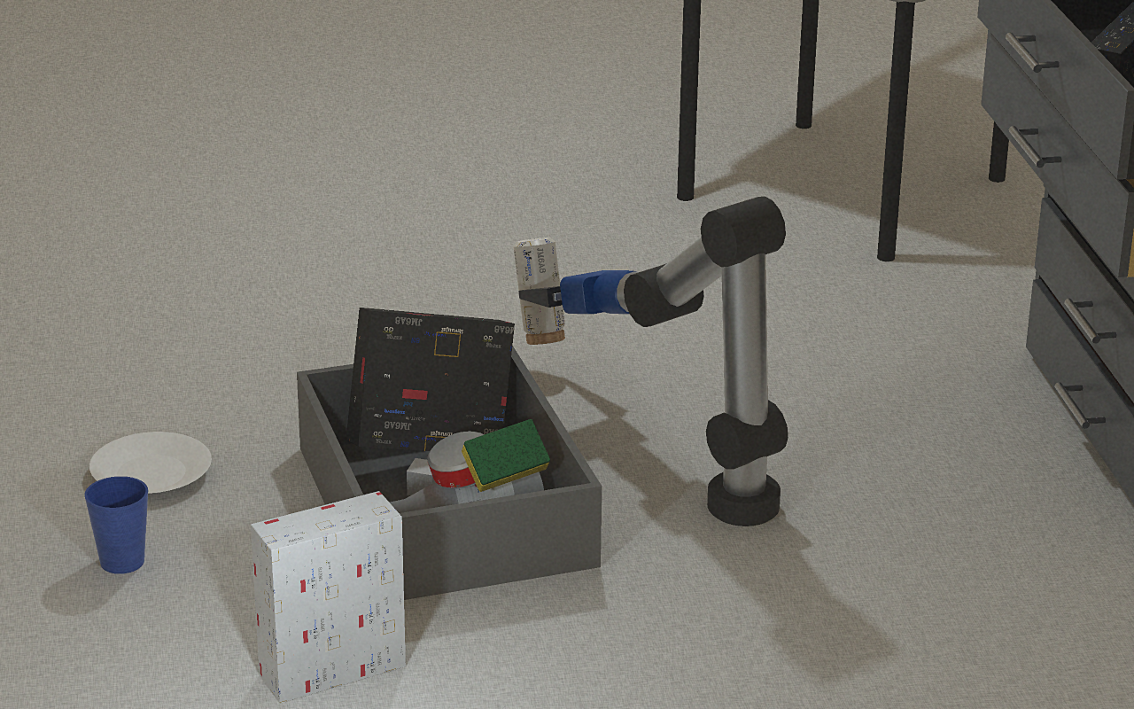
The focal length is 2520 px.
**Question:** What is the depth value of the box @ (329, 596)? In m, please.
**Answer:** 2.90 m

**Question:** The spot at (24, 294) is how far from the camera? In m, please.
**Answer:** 3.85 m

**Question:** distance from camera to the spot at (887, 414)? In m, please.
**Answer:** 3.55 m

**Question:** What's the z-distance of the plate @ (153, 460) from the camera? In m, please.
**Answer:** 3.41 m

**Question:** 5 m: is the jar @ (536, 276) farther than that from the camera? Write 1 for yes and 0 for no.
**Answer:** 0

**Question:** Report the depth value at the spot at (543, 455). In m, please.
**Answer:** 3.20 m

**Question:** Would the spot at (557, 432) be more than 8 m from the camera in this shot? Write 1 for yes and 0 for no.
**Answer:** 0

